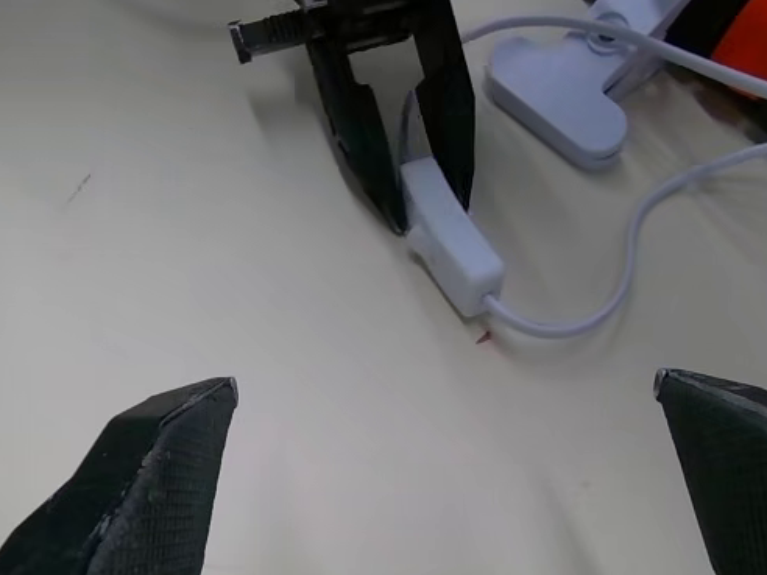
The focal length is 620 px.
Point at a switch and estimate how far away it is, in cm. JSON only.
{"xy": [455, 236], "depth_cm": 20.2}
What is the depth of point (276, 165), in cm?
23.8
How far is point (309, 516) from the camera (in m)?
0.172
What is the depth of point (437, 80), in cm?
22.1
